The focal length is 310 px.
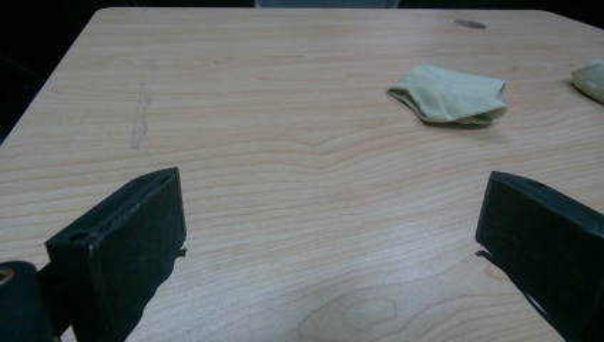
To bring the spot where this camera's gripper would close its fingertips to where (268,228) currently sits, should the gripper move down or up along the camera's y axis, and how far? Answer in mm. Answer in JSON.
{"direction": "down", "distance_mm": 23}

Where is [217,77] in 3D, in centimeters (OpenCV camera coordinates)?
(-8.1, -8.9, 29.4)

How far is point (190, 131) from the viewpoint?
0.224 m

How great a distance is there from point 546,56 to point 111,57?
532mm

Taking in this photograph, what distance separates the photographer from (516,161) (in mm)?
224

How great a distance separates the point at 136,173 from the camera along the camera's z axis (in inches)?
7.41

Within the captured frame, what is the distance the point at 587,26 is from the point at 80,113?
2.553ft

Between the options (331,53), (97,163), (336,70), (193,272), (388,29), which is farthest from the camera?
(388,29)

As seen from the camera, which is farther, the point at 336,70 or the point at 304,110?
the point at 336,70

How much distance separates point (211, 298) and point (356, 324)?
63 mm

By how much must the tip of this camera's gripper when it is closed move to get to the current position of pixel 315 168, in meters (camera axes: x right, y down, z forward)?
(-0.001, -0.009, 0.089)

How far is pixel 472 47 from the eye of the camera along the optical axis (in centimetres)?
41.3

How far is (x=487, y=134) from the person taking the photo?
251 millimetres

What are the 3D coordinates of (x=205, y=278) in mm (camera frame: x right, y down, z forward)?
(-44, 49, 140)

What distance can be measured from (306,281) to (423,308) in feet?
0.174

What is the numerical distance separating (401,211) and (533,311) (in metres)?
0.074

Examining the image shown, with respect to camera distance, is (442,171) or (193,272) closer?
(193,272)

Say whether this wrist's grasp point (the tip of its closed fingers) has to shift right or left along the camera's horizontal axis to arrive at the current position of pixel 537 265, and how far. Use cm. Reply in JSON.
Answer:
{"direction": "right", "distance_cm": 4.5}

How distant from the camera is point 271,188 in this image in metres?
0.186

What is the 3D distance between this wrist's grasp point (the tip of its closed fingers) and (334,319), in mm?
58

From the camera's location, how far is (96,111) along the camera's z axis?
23.6cm

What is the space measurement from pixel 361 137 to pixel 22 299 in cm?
21.1

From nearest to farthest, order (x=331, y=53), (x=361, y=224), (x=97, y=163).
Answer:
1. (x=361, y=224)
2. (x=97, y=163)
3. (x=331, y=53)

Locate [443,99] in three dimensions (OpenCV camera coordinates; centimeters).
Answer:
(11.7, -6.0, 25.4)

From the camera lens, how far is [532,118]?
27.5cm

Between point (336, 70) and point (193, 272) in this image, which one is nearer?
point (193, 272)

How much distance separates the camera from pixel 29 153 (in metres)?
0.195
